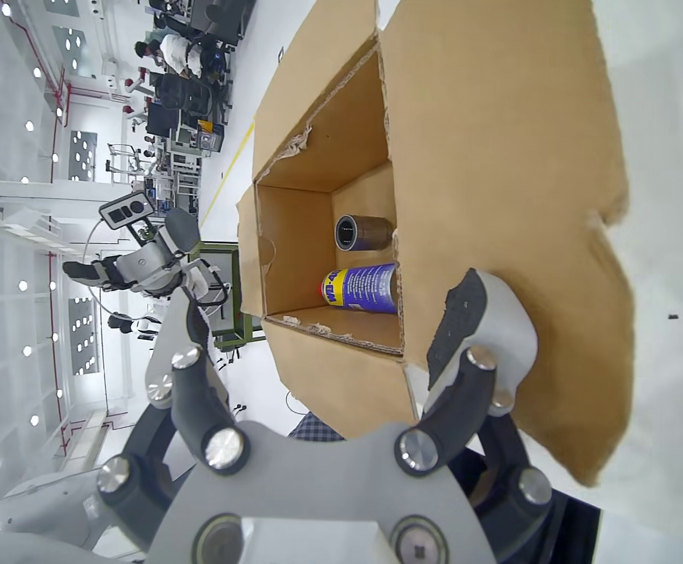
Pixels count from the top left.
<question>Give me the depth of the spot at pixel x=289, y=213. Report lengths in centimetres. Digits only.</question>
<answer>44.5</answer>
<question>The spot at pixel x=303, y=288 vs the spot at pixel x=206, y=129, which is nearer the lens?</question>
<answer>spot at pixel x=303, y=288</answer>
<question>I want the one farther from the camera, the spot at pixel x=576, y=222 or the spot at pixel x=84, y=372.</question>
<answer>spot at pixel x=84, y=372</answer>
<question>Could you estimate how far the spot at pixel x=139, y=208 is from the camera, in centimetres? Digits only.</question>
<answer>35.0</answer>
<question>please estimate depth for the spot at pixel x=85, y=26
Report lengths in centimetres. Digits only.</question>
<answer>366.2</answer>
